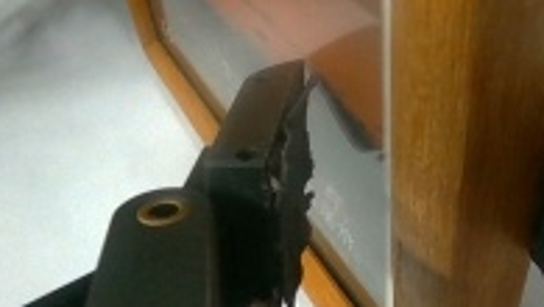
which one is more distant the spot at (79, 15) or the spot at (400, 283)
spot at (79, 15)
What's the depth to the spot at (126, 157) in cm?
23
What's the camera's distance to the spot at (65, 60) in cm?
28
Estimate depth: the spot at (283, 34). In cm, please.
10
